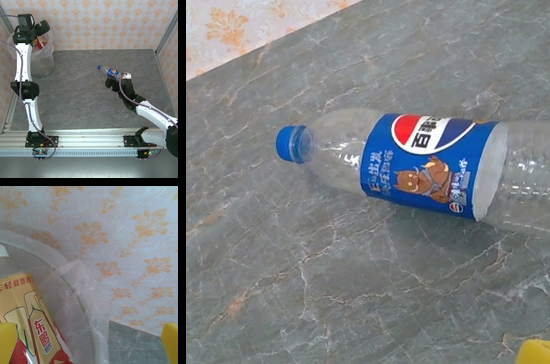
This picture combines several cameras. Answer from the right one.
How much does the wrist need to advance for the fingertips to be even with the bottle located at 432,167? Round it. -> 16cm.
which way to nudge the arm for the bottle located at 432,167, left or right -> Right.
